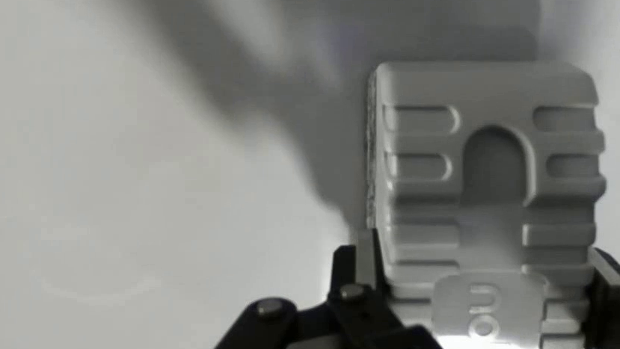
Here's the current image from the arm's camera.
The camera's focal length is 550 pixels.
Next, the distance between the grey ribbed whiteboard eraser located at (491, 175) and the point at (161, 313). Answer in centimetres.
Best guess: 12.7 centimeters.
the depth at the grey ribbed whiteboard eraser located at (491, 175), in centimetres?
I'd say 13.0 centimeters.
which of the point at (191, 140) and the point at (553, 343) does the camera see from farther away
That's the point at (191, 140).
distance camera the point at (0, 83)
Answer in centimetres.
17.2 centimeters from the camera.
So how far is the point at (393, 158) from the point at (361, 274), in centimetres?
About 3.0 centimeters.
I want the one farther from the camera, the point at (161, 313) or the point at (361, 274).
The more distant is the point at (161, 313).
What's the camera depth reading for the point at (393, 158), in centimetres?
13.1 centimeters from the camera.
